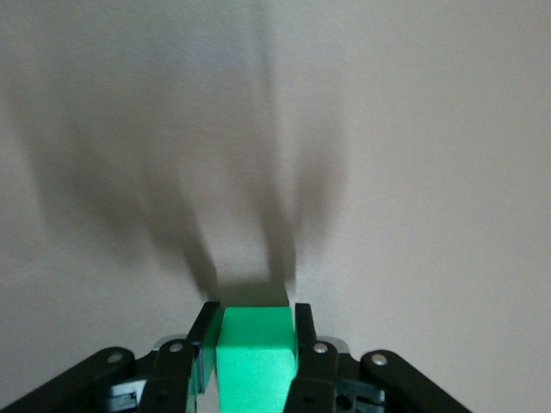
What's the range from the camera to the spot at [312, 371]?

4.0 inches.

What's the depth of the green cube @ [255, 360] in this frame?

5.2 inches.

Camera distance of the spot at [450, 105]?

5.7 inches.

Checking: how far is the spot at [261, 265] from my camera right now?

6.3 inches.

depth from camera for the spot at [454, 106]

5.7 inches.

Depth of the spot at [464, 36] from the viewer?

5.4 inches.

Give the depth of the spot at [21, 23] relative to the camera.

4.9 inches.

